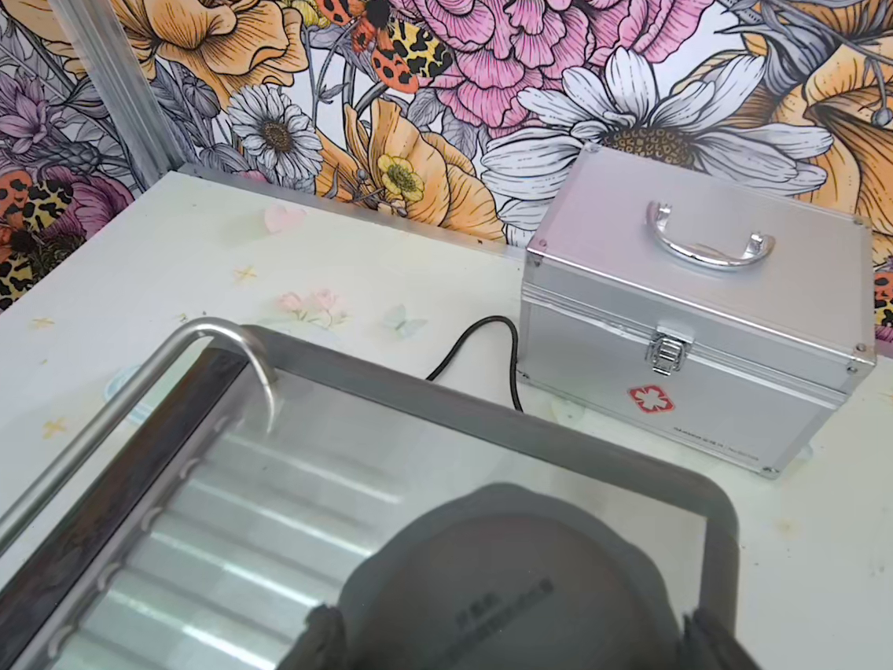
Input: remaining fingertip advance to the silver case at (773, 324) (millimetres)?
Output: 280 millimetres
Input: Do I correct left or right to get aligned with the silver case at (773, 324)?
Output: Right
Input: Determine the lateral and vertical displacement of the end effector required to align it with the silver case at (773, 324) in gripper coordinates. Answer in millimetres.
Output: Right by 182 millimetres and down by 77 millimetres
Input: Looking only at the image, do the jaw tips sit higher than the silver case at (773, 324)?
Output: No
